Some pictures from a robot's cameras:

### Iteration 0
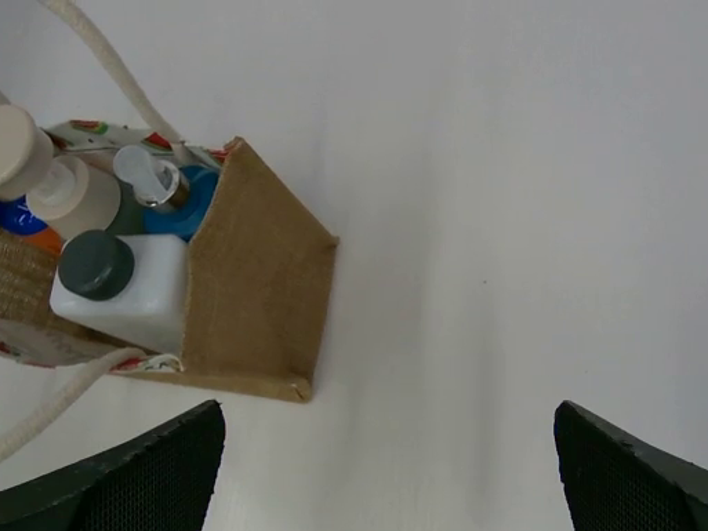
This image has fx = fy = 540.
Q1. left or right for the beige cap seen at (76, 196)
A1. left


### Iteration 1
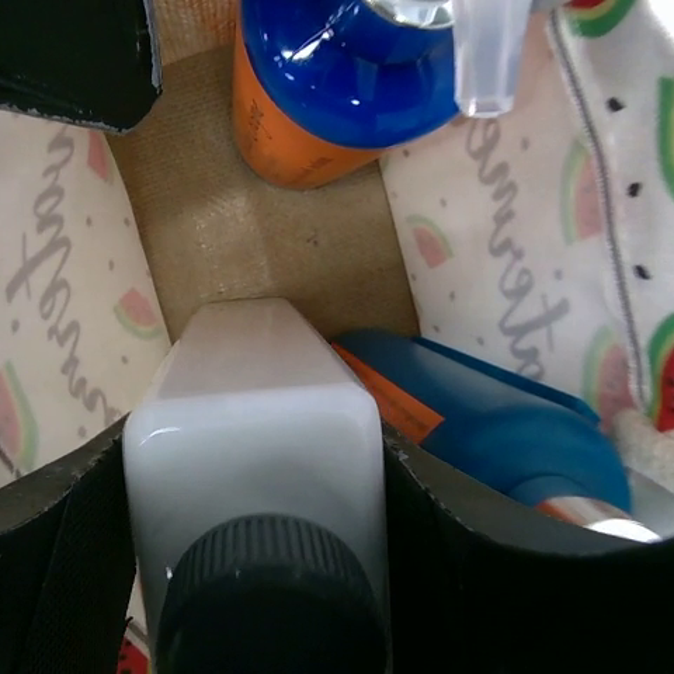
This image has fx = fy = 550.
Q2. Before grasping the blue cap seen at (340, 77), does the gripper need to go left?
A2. no

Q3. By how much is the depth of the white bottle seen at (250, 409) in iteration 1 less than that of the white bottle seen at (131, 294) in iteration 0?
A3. 18.0 centimeters


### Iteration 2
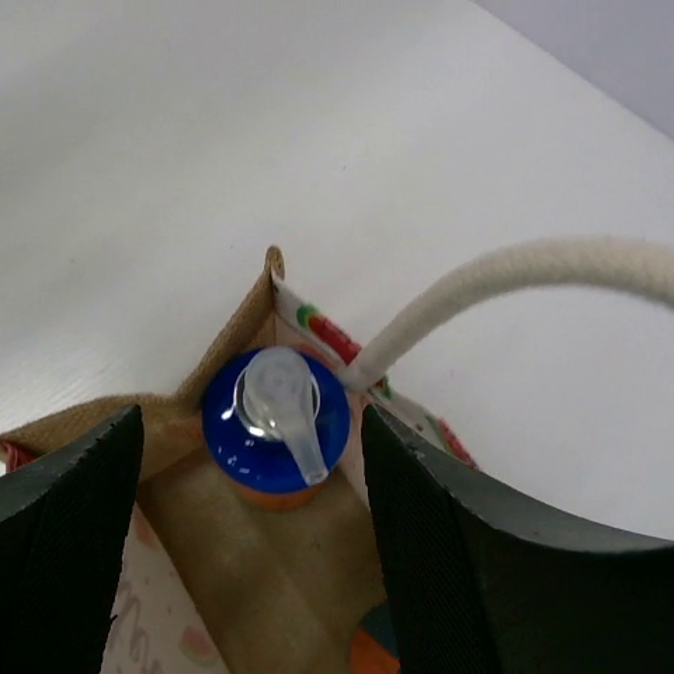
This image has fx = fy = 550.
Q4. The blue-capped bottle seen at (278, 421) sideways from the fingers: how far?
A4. 0.8 centimeters to the right

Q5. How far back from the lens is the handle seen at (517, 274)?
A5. 11.6 centimeters


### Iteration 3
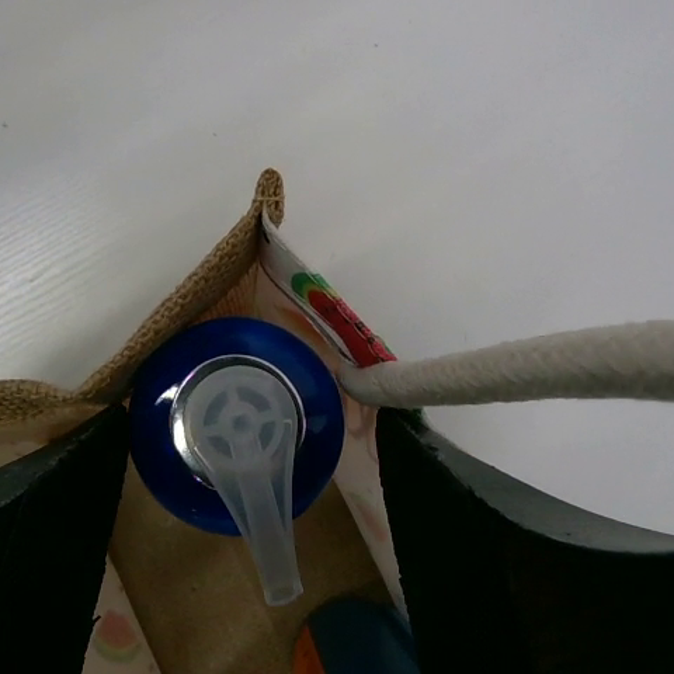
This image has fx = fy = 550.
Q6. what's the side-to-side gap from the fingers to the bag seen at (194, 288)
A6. 1.2 centimeters to the left

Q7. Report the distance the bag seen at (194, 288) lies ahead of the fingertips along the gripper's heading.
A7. 0.9 centimeters

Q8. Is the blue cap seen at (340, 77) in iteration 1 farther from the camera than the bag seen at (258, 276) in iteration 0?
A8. no

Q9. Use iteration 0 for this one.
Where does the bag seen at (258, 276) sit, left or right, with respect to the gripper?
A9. left

